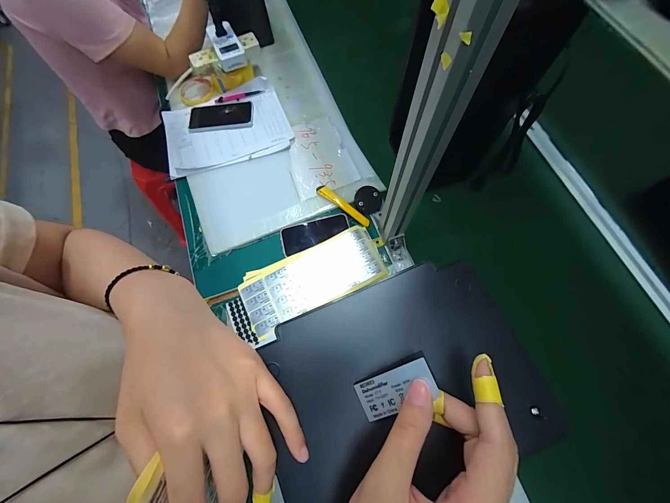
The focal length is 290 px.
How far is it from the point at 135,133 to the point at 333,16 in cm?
84.8

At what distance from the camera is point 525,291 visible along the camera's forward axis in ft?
2.197

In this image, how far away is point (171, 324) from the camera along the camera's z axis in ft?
0.668

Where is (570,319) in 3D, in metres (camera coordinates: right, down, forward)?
(0.498, 0.144, 0.614)

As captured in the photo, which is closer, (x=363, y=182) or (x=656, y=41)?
(x=363, y=182)

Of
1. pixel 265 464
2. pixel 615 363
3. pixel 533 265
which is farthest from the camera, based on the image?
pixel 533 265

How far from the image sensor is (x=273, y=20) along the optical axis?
895mm

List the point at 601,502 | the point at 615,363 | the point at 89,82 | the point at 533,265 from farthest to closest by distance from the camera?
the point at 89,82
the point at 533,265
the point at 615,363
the point at 601,502

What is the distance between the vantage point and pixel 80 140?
1.686 metres

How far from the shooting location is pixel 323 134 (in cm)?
71.1

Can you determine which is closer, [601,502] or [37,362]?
[37,362]

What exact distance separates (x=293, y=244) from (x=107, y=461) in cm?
44.5

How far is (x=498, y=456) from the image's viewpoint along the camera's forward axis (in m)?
0.140

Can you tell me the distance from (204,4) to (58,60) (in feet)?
1.288

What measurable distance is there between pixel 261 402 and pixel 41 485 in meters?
0.126

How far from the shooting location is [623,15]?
0.845 metres

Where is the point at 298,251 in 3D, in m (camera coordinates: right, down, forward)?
(-0.076, 0.000, 0.606)

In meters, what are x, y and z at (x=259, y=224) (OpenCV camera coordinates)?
(-0.166, -0.060, 0.637)

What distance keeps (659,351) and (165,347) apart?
78.8 centimetres

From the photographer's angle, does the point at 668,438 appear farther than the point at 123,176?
No

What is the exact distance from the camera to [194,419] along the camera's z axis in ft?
0.533

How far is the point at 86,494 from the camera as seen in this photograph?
0.597 feet

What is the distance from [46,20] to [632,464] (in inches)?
52.97
